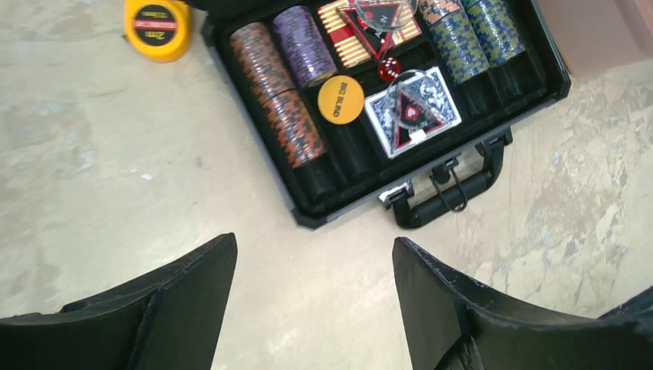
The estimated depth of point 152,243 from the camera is 34 cm.
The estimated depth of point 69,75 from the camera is 32 cm.
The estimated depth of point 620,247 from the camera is 42 cm.
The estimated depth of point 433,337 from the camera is 9 cm.
